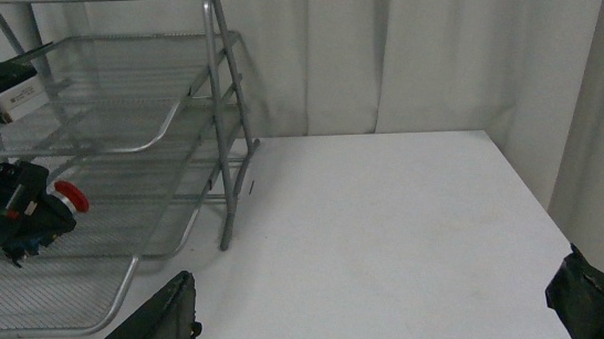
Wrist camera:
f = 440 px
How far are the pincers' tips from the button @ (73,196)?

36.8 cm

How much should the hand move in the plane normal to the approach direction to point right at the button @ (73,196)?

22.9 cm to the left, 14.2 cm down

